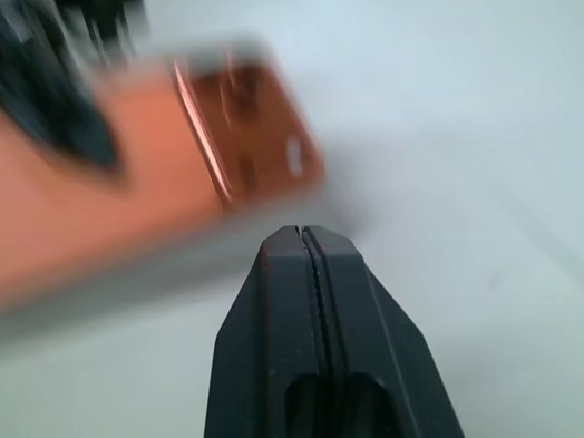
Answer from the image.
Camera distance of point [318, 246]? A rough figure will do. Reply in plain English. Measured from the camera, point [318, 246] is 8 centimetres away.
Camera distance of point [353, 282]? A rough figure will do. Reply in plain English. Measured from the camera, point [353, 282] is 7 centimetres away.
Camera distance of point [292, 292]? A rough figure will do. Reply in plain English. Measured from the camera, point [292, 292] is 7 centimetres away.
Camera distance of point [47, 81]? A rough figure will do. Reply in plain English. Measured from the camera, point [47, 81] is 16 centimetres away.
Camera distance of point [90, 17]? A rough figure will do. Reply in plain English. Measured from the camera, point [90, 17] is 20 centimetres away.
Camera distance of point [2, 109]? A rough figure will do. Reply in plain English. Measured from the camera, point [2, 109] is 16 centimetres away.
